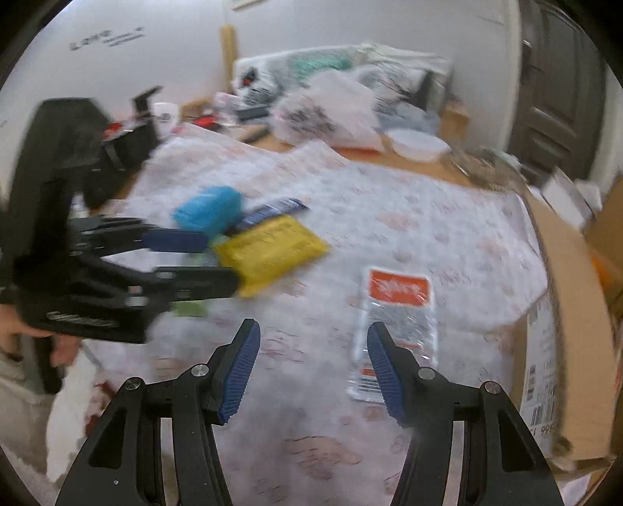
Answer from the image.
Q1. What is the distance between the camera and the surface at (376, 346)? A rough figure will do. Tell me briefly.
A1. About 4 inches.

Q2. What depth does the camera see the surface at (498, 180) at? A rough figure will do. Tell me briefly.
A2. Around 13 inches.

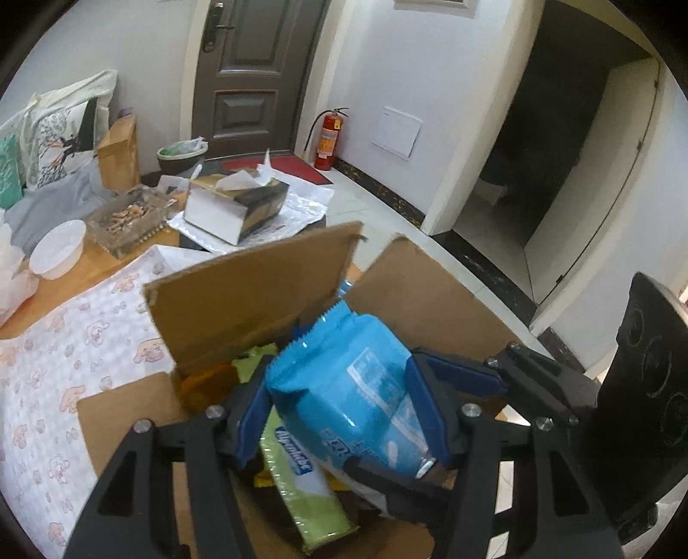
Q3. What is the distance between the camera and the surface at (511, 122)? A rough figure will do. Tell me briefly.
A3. About 65 inches.

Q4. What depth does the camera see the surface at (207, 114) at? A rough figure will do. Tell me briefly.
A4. Around 53 inches.

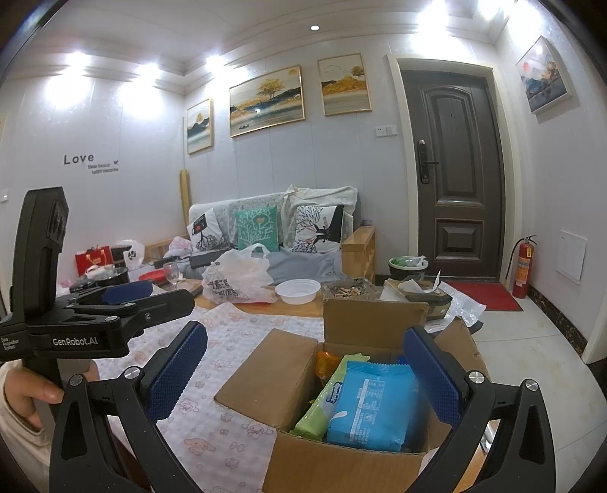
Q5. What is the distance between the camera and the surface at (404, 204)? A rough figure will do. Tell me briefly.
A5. About 67 inches.

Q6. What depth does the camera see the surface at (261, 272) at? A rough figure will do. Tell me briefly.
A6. Around 29 inches.

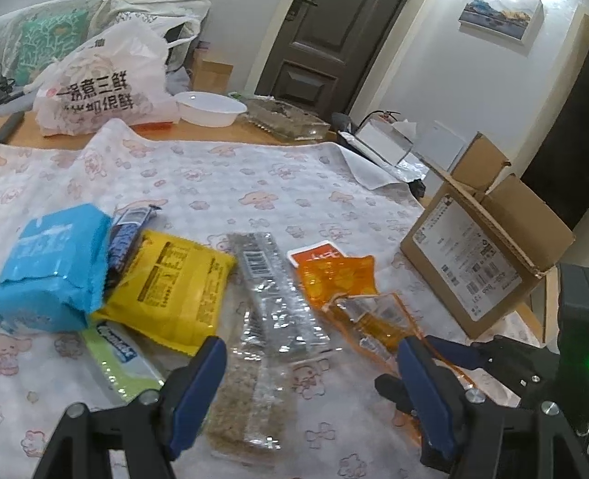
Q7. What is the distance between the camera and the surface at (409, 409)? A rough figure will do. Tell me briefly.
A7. About 6 inches.

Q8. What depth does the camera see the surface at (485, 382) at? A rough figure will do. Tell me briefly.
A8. Around 8 inches.

